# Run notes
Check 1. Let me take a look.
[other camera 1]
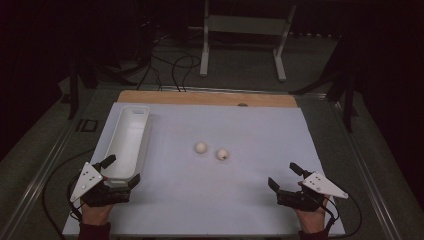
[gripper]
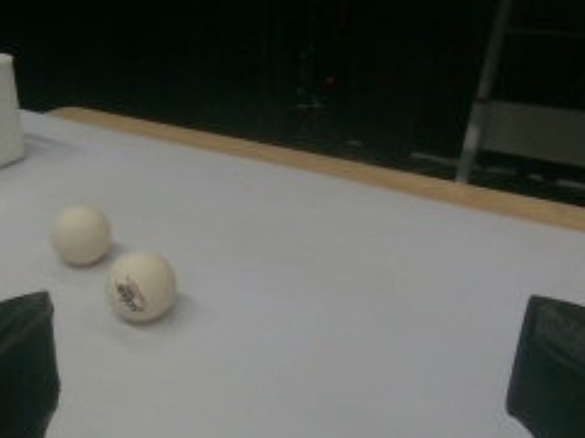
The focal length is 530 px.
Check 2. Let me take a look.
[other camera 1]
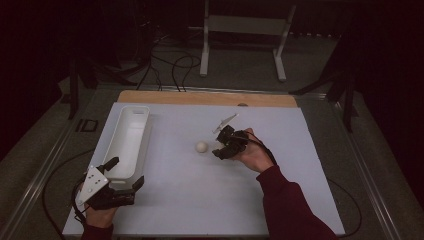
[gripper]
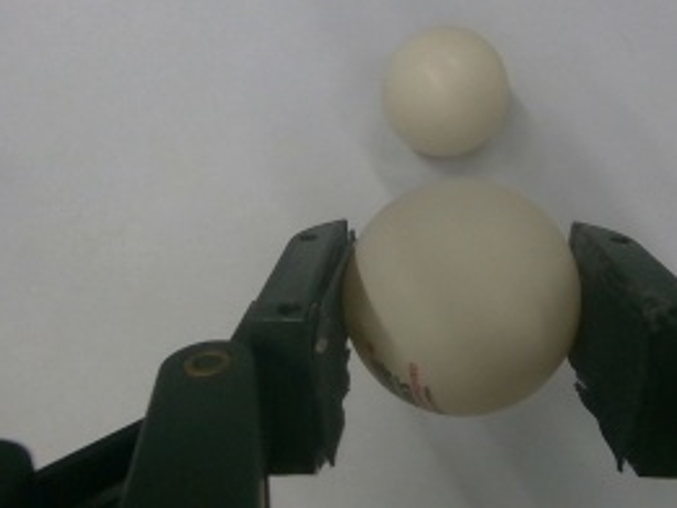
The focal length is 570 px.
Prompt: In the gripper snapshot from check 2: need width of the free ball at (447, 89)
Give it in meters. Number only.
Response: 0.038

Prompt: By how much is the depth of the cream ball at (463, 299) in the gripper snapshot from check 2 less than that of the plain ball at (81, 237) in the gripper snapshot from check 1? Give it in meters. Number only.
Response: 0.269

